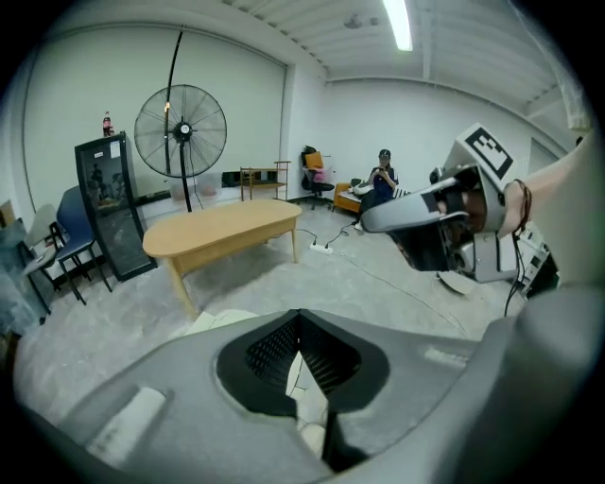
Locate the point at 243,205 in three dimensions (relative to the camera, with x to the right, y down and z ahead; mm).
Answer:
(-411, -260, 1007)

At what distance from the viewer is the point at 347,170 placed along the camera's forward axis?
2.61m

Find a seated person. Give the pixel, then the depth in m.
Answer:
[381, 180], 1.806 m

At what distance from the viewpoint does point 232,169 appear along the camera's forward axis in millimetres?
1790

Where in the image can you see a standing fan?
(180, 132)

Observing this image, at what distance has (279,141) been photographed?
7.042 feet

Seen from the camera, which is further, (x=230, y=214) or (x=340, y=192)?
(x=340, y=192)

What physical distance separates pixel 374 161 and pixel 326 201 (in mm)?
1286

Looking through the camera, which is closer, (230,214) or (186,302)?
(186,302)

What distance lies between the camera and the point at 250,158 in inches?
75.29

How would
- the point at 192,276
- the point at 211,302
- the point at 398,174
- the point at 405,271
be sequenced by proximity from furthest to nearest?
the point at 398,174, the point at 405,271, the point at 192,276, the point at 211,302

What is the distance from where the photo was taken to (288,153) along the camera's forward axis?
7.192ft

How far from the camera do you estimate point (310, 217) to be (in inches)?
85.74

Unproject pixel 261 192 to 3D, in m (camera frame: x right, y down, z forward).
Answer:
(-0.561, -0.724, 2.046)

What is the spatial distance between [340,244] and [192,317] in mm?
1440

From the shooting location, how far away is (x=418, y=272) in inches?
45.82

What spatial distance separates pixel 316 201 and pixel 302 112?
1782mm

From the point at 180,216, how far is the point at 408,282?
183.2 centimetres

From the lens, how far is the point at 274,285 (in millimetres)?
963
